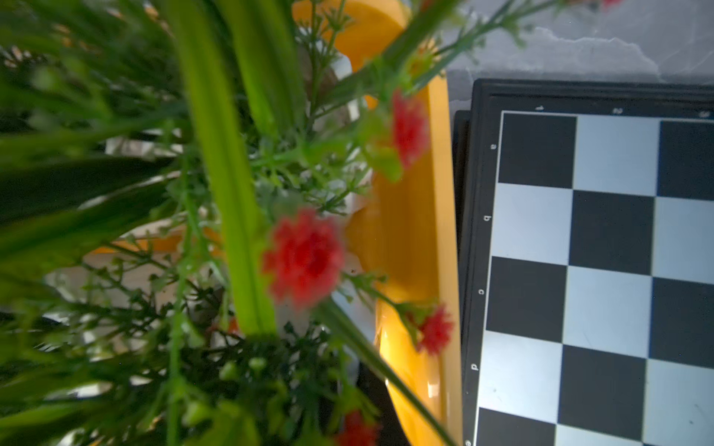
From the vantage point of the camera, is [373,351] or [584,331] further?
[584,331]

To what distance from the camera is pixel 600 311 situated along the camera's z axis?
0.399 ft

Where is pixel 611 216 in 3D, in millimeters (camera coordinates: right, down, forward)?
(130, -1, 123)

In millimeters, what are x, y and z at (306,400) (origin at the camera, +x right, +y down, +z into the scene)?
(-10, 42, 62)

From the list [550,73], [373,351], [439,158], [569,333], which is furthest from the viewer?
[550,73]

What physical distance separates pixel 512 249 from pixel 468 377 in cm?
6.5

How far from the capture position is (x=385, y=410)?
6.5 cm

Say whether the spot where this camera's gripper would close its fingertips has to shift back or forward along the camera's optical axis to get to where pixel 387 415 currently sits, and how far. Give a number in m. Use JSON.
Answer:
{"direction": "back", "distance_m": 0.032}

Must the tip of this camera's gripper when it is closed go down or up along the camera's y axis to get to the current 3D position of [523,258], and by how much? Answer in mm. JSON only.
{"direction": "up", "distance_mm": 31}

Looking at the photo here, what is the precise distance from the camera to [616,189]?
124mm

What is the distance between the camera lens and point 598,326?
0.399 ft

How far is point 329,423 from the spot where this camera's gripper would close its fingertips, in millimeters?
36

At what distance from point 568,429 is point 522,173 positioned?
0.118 metres

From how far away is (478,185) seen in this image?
132 mm

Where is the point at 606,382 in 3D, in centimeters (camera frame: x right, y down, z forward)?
(12.3, 7.4, 12.0)

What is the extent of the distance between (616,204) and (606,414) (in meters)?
0.094

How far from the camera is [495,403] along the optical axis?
126 mm

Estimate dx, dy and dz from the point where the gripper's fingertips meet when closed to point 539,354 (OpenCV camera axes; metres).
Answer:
(0.094, 0.013, 0.029)

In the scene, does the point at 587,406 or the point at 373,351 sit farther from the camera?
the point at 587,406

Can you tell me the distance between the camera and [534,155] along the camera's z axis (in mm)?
130

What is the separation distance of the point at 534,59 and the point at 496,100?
0.233ft

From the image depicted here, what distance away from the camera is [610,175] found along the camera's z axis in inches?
4.90

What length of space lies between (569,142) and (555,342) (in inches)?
3.72

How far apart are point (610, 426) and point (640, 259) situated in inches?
2.97

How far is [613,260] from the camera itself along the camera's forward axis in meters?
0.122

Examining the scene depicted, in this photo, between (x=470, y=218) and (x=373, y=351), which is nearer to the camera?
(x=373, y=351)

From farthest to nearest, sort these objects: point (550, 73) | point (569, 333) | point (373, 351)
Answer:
point (550, 73) → point (569, 333) → point (373, 351)
